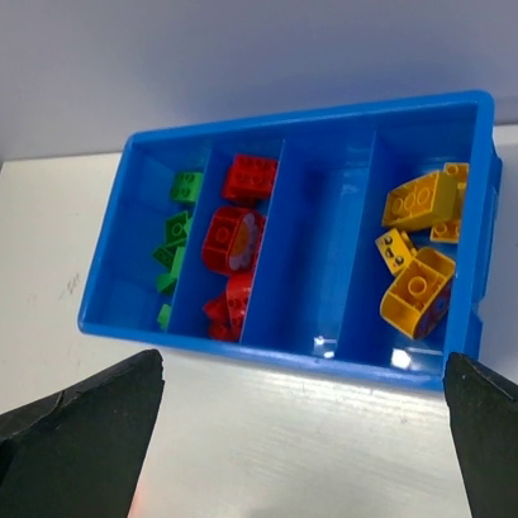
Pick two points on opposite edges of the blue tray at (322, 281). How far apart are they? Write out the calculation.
Actual size ≈ 19.6 cm
Edges: (275, 364), (306, 111)
Size in pixels = sqrt((306 - 275)^2 + (364 - 111)^2) = 255 px
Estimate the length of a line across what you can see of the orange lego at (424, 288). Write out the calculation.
Actual size ≈ 6.5 cm
Edges: (397, 329), (447, 257)
Size in pixels = sqrt((447 - 397)^2 + (329 - 257)^2) = 88 px
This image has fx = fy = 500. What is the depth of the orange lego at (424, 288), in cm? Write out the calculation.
Distance = focal length * actual size / size in pixels = 500 * 6.5 / 88 = 36.9 cm
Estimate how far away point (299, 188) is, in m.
0.443
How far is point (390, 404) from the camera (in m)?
0.389
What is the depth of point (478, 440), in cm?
11.7
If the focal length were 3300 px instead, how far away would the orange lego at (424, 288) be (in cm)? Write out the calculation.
Distance = focal length * actual size / size in pixels = 3300 * 6.5 / 88 = 243.8 cm
